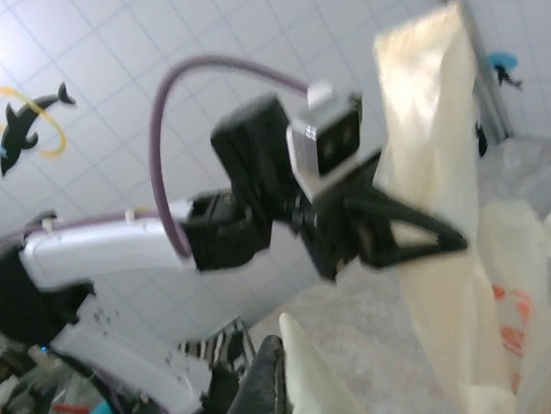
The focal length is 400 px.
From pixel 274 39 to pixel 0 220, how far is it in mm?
594

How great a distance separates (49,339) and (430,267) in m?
0.40

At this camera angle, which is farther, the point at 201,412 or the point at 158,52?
the point at 158,52

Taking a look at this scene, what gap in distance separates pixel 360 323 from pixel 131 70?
0.59 m

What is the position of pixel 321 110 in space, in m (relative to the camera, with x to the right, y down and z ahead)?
(0.030, -0.062, 0.255)

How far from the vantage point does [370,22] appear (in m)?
0.77

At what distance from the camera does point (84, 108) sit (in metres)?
0.68

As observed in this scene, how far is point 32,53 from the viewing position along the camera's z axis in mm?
640

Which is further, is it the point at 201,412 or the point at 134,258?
the point at 201,412

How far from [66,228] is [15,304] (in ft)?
0.31

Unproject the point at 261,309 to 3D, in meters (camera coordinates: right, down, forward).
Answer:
(-0.031, 0.232, 0.893)

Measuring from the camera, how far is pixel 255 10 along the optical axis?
714 millimetres

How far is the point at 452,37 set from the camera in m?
0.19

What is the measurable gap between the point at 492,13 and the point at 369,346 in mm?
656

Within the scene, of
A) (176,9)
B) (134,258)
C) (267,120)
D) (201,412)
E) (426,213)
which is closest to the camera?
(426,213)

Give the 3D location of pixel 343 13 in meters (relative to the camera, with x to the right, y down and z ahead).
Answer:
(0.131, -0.369, 0.756)

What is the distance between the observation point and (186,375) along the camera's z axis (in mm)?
504

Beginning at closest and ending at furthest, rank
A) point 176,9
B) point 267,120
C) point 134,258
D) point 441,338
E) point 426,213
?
1. point 426,213
2. point 441,338
3. point 267,120
4. point 134,258
5. point 176,9

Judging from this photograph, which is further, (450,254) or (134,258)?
(134,258)

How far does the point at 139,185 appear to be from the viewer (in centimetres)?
74.8

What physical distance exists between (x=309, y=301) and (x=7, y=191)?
0.59 metres

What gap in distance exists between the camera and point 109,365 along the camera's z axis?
46.5cm

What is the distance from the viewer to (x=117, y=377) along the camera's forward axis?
1.564 ft
